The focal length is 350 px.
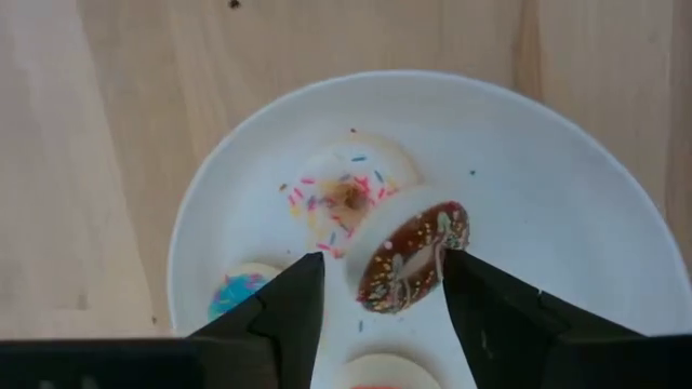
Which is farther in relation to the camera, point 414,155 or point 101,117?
point 101,117

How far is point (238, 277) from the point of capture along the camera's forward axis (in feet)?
0.490

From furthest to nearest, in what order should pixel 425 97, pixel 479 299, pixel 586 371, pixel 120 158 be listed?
pixel 120 158 → pixel 425 97 → pixel 479 299 → pixel 586 371

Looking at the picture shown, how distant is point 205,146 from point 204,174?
0.078ft

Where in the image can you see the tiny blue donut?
(240, 291)

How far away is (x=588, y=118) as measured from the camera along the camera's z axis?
0.399 feet

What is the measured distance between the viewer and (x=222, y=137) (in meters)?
0.157

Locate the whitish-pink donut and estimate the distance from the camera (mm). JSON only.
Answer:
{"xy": [344, 197], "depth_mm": 128}

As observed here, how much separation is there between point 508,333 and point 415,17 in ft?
0.361

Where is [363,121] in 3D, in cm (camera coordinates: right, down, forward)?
(0.5, -2.7, 12.6)

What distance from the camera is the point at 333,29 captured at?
135 millimetres

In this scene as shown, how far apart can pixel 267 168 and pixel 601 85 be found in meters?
0.125

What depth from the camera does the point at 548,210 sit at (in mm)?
122

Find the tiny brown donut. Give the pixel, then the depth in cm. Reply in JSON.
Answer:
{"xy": [413, 257], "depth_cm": 10.9}

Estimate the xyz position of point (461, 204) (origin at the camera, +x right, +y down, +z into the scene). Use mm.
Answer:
(41, 3, 129)

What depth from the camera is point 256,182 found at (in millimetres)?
147

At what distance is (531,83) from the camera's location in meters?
0.123

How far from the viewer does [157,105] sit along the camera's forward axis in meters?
0.161

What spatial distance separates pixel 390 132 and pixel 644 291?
3.98 inches

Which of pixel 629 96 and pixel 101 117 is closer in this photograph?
pixel 629 96
